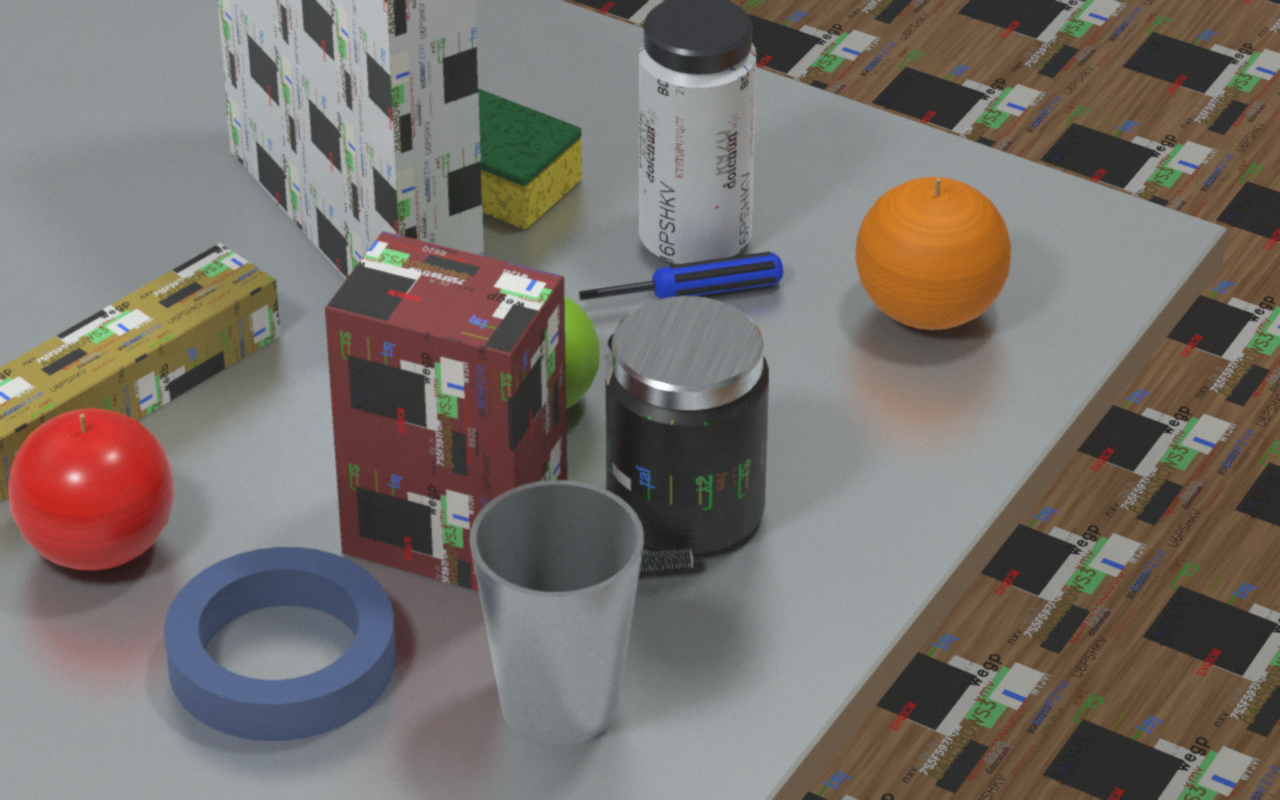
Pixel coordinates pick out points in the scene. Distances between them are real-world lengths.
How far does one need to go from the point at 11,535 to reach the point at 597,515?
1.044 ft

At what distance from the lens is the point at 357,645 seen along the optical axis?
170.4cm

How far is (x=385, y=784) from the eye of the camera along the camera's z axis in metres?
1.668

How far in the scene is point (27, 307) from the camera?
193.8 cm

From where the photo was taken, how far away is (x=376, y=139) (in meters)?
1.848

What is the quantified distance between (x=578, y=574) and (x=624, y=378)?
0.102 m

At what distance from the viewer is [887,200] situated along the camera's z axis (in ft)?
6.227

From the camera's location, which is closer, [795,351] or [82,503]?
[82,503]

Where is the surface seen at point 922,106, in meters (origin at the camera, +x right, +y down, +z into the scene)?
(0.269, -0.280, 3.465)

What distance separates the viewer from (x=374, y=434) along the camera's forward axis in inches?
68.03

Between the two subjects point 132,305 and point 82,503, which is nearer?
point 82,503

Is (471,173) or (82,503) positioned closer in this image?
(82,503)

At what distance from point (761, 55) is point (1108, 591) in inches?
31.79

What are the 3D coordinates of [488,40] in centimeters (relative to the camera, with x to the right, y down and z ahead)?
(-8.9, -21.1, 213.2)

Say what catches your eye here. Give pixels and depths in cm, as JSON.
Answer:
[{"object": "cup", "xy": [558, 633], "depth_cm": 162.9}]

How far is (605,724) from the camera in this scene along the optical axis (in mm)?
1692

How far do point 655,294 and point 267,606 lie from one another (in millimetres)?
304

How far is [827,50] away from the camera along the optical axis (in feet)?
11.604
